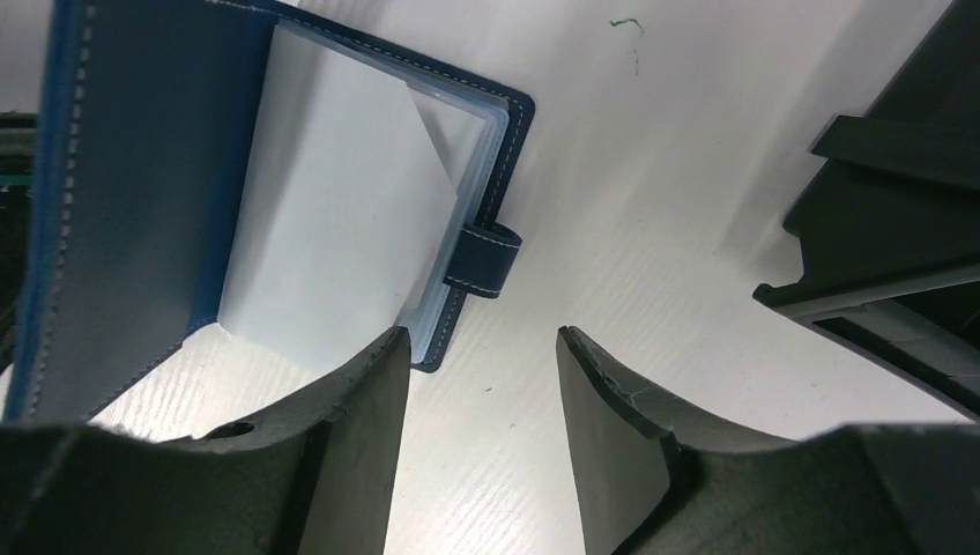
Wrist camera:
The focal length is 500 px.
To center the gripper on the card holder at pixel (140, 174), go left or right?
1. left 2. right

1

